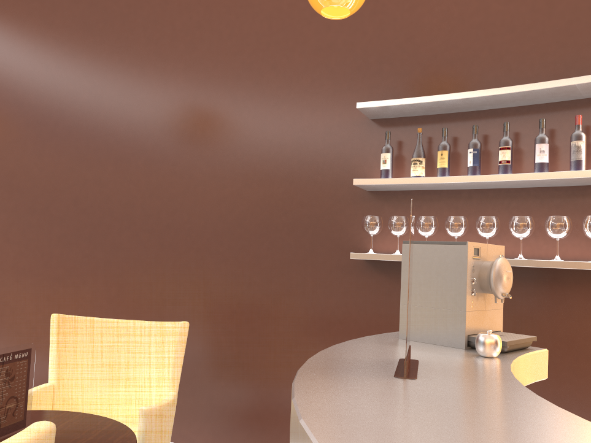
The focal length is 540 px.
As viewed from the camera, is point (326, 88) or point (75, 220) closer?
point (326, 88)

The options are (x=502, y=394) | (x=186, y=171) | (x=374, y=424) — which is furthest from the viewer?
(x=186, y=171)

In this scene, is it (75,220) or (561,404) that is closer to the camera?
(561,404)

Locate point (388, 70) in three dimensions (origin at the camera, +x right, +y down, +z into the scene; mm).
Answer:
(569, -924, 3340)

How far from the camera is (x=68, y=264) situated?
385cm

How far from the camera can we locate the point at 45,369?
381 centimetres

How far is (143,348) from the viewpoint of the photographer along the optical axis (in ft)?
9.54

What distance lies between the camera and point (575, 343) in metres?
2.68

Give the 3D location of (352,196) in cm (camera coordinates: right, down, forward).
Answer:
(35, -16, 337)

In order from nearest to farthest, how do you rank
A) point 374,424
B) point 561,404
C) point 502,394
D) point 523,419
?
point 374,424 → point 523,419 → point 502,394 → point 561,404

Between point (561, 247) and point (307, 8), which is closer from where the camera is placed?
point (561, 247)

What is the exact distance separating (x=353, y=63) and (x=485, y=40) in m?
0.80

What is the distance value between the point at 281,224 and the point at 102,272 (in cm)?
133

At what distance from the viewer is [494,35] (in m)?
3.04

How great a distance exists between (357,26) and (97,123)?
1933 mm

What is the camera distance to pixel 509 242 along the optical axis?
291 centimetres

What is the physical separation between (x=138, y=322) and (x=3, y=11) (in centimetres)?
270

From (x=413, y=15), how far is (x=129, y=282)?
8.36 ft

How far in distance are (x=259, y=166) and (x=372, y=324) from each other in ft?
4.13

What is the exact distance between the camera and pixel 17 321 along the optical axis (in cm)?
386

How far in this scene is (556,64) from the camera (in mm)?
2849

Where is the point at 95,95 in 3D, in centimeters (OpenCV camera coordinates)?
(-143, -90, 392)

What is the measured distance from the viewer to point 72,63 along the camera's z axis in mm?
3961
